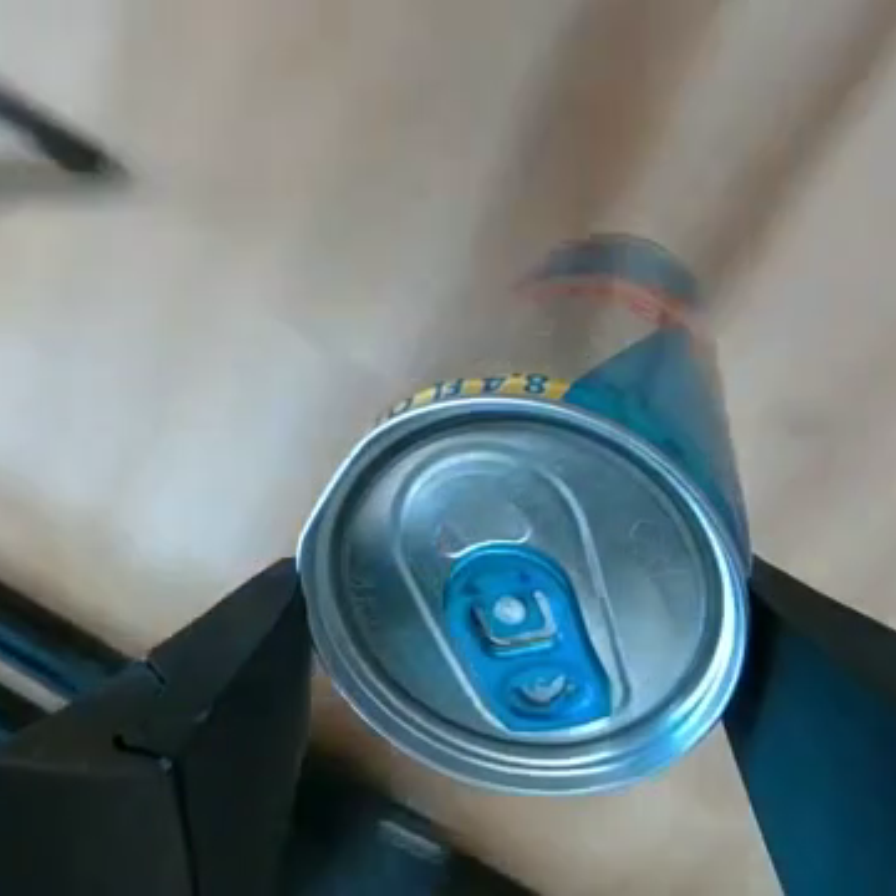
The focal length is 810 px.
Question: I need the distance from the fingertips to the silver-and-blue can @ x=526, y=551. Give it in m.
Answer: 0.020 m

